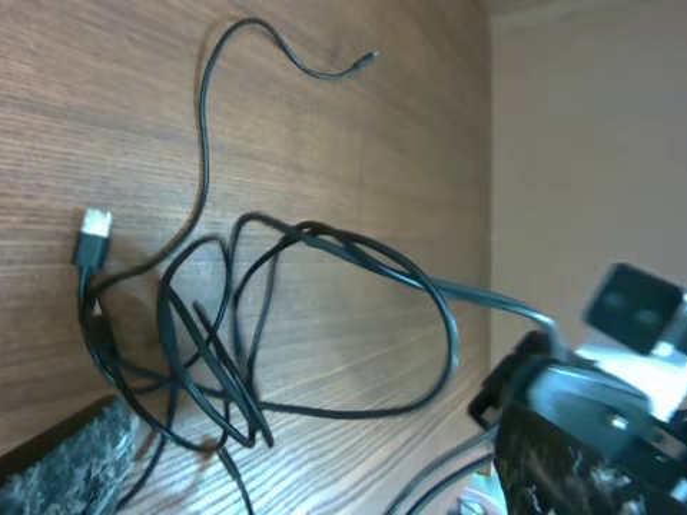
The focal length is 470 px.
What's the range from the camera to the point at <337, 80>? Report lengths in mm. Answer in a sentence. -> It's roughly 405 millimetres from the lens.
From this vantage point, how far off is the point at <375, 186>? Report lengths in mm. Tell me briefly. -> 467 millimetres or so.
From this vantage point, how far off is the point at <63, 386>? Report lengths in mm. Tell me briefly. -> 211 millimetres from the camera.
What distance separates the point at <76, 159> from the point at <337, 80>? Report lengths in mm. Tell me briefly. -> ~250 millimetres
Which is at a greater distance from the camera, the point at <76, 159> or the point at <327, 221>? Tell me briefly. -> The point at <327, 221>.
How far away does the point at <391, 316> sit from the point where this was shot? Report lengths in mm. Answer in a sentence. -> It's roughly 501 millimetres from the lens.
